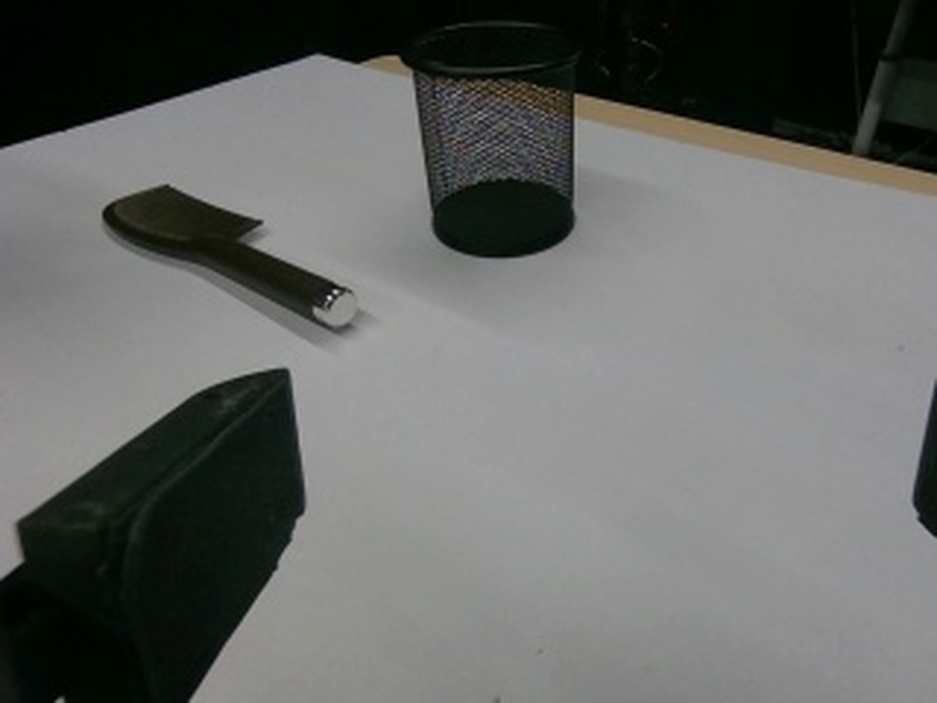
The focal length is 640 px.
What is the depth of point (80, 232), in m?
0.367
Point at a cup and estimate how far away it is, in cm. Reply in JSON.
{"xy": [502, 98], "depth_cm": 29.0}
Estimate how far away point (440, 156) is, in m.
0.318
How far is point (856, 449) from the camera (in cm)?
23.9
